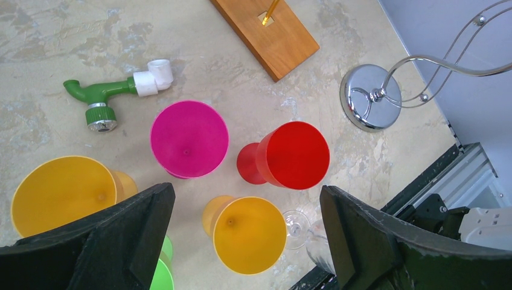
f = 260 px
If this picture were rotated 90 degrees counterclockwise, which of the pink cup at pixel (189, 136) or the yellow cup at pixel (72, 187) would be further left?
Answer: the pink cup
Suppose the robot picks up the pink cup at pixel (189, 136), then the yellow cup at pixel (72, 187). Which way does its hand move between the picks, left or right?
Answer: left
To decrease the gap between the pink cup at pixel (189, 136) and the yellow cup at pixel (72, 187) by moving only the pink cup at pixel (189, 136), do I sweep it left or right in the image?
Answer: left
